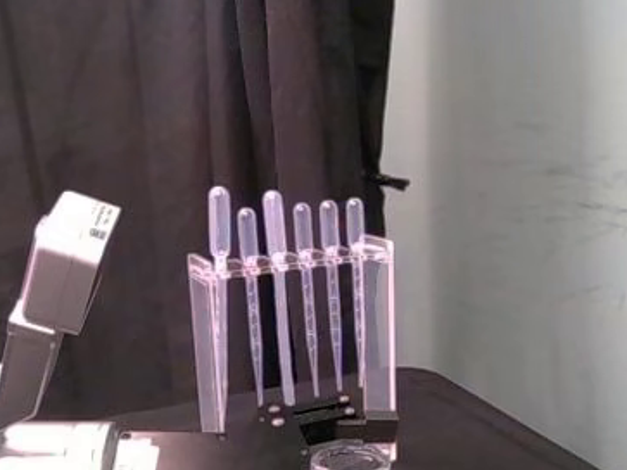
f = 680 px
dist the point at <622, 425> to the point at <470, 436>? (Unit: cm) 36.9
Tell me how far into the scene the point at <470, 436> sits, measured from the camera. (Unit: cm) 60.6
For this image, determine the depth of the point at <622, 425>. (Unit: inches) 34.0
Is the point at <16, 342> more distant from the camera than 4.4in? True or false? True
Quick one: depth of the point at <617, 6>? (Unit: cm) 81.1
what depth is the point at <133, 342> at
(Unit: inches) 45.8
